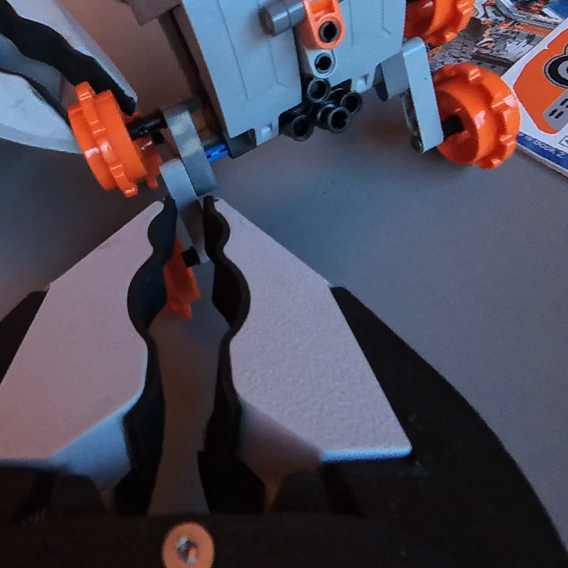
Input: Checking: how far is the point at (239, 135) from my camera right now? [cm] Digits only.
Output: 13.5
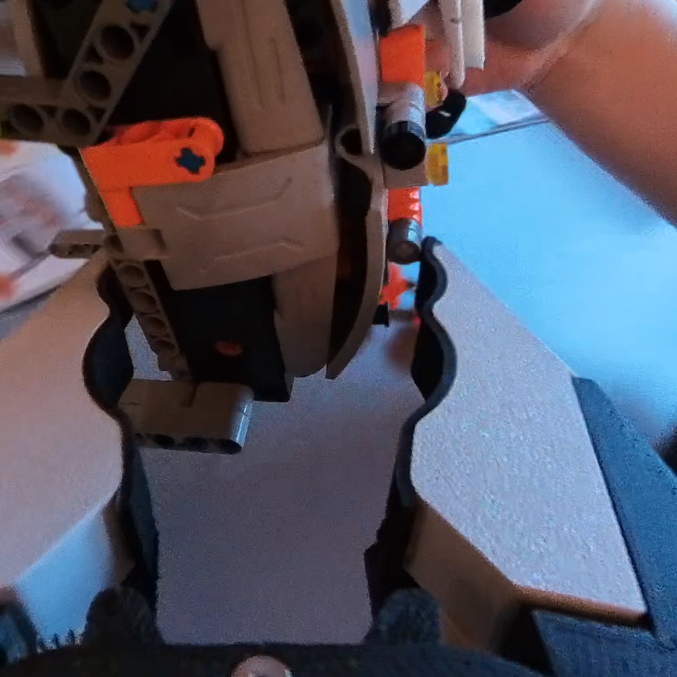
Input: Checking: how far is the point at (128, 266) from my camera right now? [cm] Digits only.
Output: 11.0
